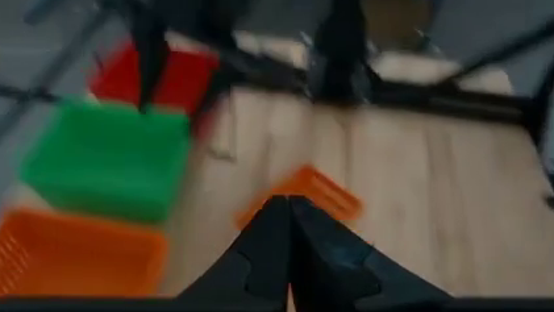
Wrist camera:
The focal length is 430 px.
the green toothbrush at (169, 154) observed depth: Not in view.
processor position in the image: No processor in view.
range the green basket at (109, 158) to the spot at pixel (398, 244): 41.3 centimetres.
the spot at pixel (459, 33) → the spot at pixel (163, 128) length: 268.3 centimetres.
